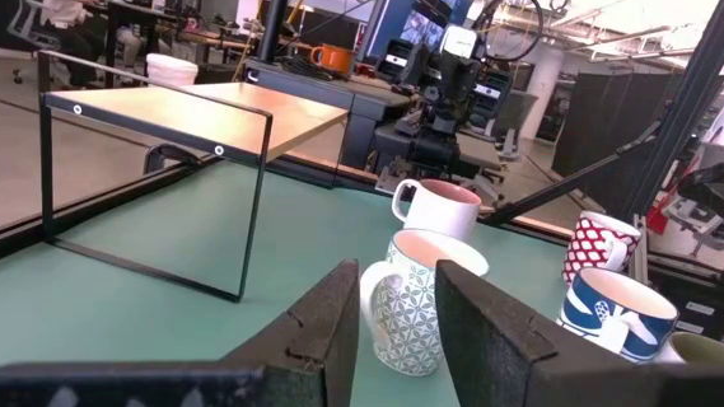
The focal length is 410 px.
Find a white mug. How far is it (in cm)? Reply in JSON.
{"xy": [398, 307], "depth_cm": 33.0}
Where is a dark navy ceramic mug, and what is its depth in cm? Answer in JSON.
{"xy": [616, 313], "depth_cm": 33.5}
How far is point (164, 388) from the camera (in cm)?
3.6
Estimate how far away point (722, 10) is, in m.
0.621
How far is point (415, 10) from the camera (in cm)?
101.3
